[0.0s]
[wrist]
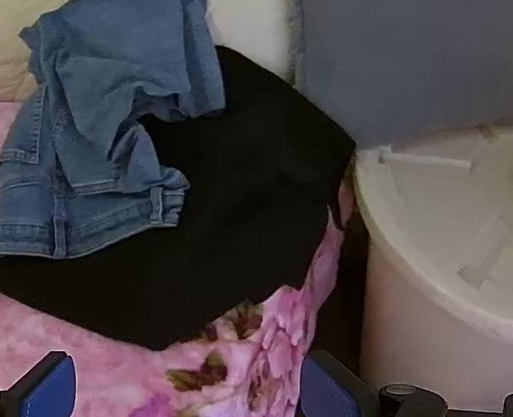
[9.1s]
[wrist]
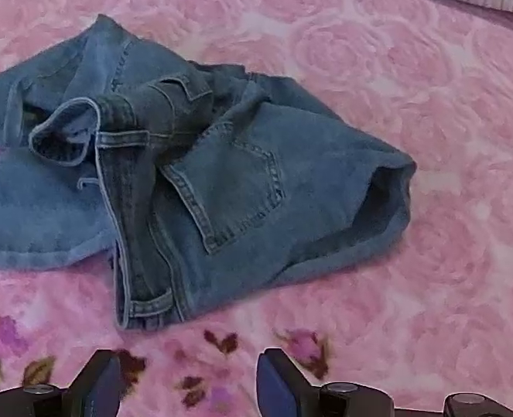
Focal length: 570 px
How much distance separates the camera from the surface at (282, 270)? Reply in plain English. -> The depth is 50.6cm.
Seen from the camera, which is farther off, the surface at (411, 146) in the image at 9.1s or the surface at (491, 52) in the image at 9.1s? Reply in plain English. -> Probably the surface at (491, 52) in the image at 9.1s.
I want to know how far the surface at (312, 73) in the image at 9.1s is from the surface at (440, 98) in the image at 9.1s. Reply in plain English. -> Around 17.0cm.
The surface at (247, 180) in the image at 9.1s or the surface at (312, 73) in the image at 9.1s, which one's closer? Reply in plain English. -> I'd say the surface at (247, 180) in the image at 9.1s.
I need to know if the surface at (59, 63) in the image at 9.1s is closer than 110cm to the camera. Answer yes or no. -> Yes
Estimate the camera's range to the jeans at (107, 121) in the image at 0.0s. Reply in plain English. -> Close to 61.5cm.
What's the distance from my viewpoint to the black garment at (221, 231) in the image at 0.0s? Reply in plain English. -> Somewhere near 62.2cm.
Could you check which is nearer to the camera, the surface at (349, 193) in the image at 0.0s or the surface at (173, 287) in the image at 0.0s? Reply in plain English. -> The surface at (173, 287) in the image at 0.0s is closer to the camera.
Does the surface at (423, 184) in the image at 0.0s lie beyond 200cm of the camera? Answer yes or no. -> No
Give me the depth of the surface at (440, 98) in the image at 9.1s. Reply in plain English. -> That's 71.2cm.
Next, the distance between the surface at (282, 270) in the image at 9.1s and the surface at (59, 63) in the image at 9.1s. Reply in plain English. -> approx 36.6cm
